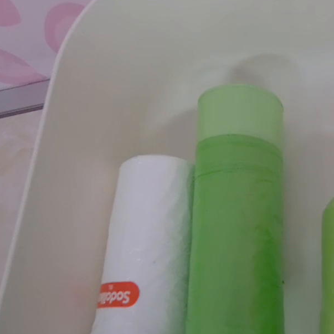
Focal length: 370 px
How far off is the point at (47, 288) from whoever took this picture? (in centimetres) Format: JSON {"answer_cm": 17.4}
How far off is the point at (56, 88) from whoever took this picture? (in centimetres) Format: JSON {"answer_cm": 18.5}
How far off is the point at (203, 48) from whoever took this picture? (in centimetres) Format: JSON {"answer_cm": 20.8}
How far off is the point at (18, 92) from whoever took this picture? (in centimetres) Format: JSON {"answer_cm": 33.0}
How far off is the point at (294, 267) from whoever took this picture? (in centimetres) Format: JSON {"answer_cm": 17.7}
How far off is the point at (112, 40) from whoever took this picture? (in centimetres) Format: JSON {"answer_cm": 19.7}
